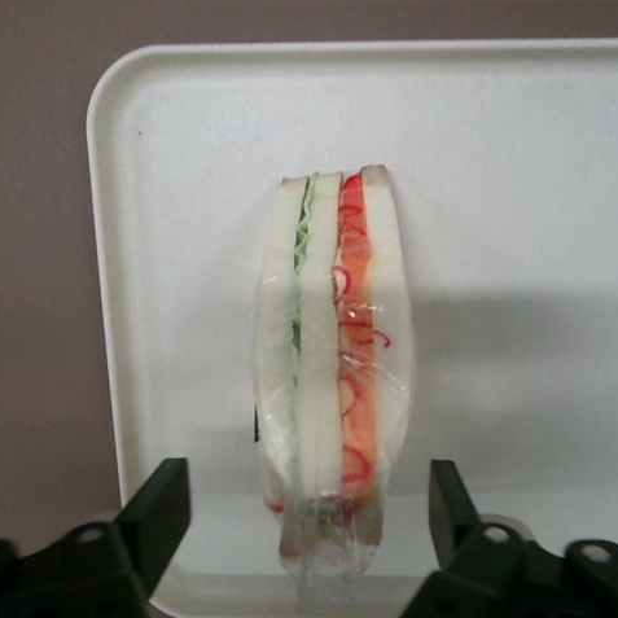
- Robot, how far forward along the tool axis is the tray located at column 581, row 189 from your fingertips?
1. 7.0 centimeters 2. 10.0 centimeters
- 1. 7.0 centimeters
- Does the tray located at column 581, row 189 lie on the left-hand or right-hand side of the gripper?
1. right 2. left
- 1. right
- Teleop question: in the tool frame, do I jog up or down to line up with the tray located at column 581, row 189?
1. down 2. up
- 2. up
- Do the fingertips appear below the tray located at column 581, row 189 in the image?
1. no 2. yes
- 2. yes
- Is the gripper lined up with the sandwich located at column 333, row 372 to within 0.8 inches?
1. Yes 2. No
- 2. No
